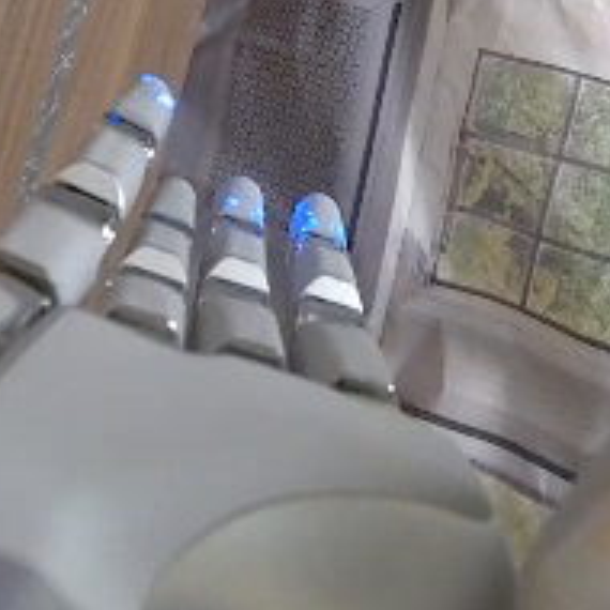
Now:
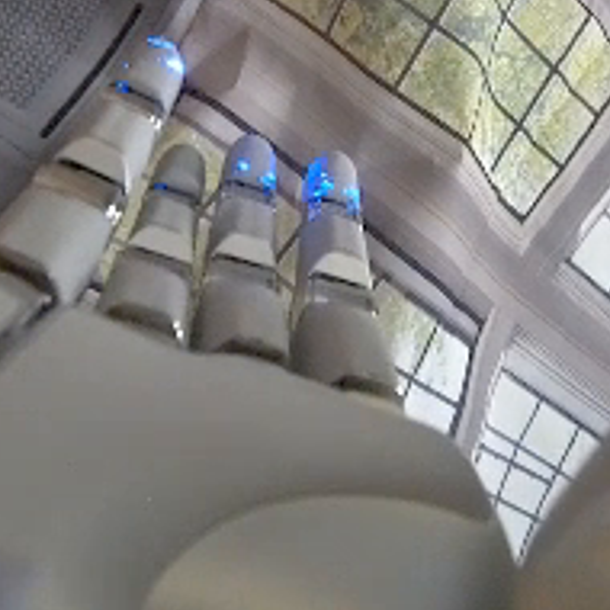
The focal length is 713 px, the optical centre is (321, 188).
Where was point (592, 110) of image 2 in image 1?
out of view
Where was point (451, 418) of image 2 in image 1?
out of view
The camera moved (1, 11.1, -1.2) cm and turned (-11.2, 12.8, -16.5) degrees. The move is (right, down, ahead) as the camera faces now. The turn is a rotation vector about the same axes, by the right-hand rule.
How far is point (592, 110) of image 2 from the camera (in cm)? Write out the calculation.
Match in image 1: out of view, so can't triangulate
Depth by eye ≈ 64.3 cm
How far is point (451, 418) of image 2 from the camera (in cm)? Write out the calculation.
Match in image 1: out of view, so can't triangulate
Depth by eye ≈ 62.5 cm
